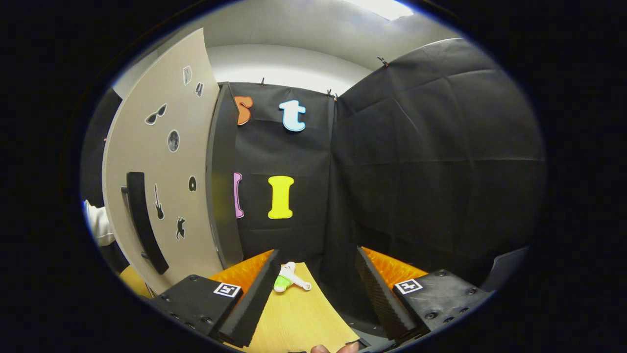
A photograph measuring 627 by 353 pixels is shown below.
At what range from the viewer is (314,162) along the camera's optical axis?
41.68 inches

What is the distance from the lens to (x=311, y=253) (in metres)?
1.084

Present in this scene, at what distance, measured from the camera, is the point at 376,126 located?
694mm

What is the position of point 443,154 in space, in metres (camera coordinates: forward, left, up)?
(0.388, -0.432, 0.098)

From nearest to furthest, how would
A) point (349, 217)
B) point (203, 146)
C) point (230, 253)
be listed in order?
1. point (203, 146)
2. point (230, 253)
3. point (349, 217)

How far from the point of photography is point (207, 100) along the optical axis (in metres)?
0.304

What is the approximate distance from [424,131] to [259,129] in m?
0.878

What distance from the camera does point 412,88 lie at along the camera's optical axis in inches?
17.81

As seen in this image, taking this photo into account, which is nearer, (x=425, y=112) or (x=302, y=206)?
(x=425, y=112)

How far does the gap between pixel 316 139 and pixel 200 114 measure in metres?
0.837

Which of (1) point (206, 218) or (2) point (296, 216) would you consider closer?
(1) point (206, 218)

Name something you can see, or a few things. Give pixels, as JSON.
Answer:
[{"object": "wooden table", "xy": [299, 318]}, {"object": "white sleeve", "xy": [98, 223]}, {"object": "dark bar handle", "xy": [142, 220]}]

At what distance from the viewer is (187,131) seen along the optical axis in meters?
0.243

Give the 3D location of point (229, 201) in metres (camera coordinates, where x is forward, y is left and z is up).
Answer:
(0.581, 0.353, -0.098)

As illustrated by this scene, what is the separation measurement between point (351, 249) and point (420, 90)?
101.6 cm

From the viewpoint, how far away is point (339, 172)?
40.87 inches

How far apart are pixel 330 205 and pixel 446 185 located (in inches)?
31.13

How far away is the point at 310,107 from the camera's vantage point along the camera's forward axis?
102.7 centimetres
